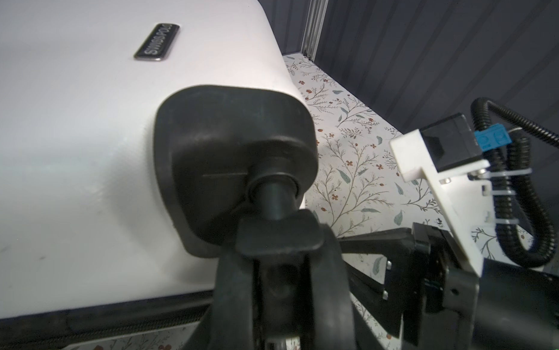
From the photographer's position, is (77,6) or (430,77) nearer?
(77,6)

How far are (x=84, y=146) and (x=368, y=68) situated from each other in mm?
631

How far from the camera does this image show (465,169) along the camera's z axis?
121 millimetres

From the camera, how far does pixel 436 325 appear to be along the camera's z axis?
0.373 feet

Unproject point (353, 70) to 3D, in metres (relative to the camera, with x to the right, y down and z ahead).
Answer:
(0.218, -0.289, 0.596)

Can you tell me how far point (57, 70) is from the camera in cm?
9.3

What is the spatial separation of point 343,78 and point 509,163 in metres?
0.58

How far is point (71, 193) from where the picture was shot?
0.249ft

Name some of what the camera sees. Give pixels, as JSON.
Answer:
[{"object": "black wheel housing", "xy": [230, 155]}]

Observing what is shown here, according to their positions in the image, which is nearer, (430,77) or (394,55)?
(430,77)

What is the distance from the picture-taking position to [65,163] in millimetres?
74

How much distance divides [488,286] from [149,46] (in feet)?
0.75

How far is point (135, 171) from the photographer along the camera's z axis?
7.8 centimetres

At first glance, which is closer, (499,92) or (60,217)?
(60,217)

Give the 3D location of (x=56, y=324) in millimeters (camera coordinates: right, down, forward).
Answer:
(-104, 65, 95)

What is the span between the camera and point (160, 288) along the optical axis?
9.8 cm

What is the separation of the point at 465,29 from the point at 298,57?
1.292 ft

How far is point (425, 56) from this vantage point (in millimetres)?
435
